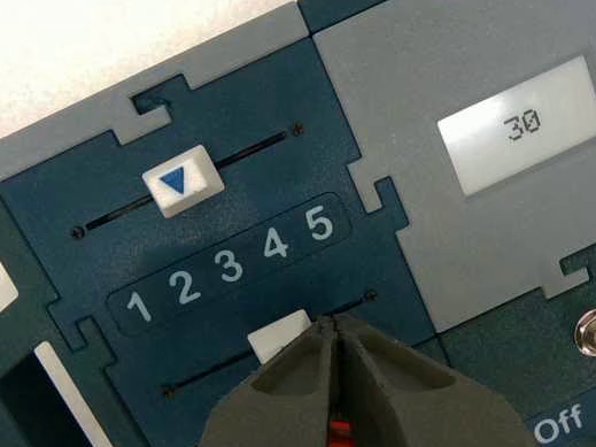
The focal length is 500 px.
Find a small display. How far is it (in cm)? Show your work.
Position in the image: (541, 117)
Endpoints: (451, 159), (595, 93)
Span in pixels = √((595 - 451)² + (159 - 93)²) = 158 px
Real span ≈ 4.9 cm
Depth = focal length × real span / span in pixels = 500 × 4.9 / 158 = 15.5 cm
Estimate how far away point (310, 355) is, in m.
0.107
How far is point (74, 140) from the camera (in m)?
0.141
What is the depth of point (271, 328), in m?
0.153
